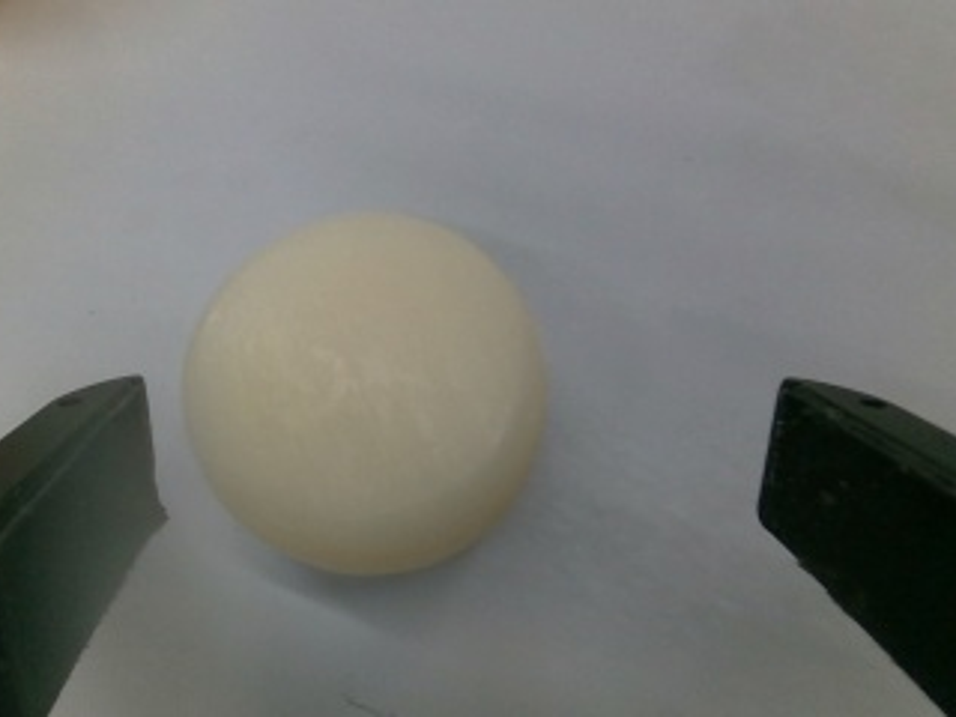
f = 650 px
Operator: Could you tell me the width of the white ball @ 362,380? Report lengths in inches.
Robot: About 2.5 inches, judging by the image.
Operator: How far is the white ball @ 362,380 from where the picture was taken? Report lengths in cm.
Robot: It's roughly 11.0 centimeters from the lens.
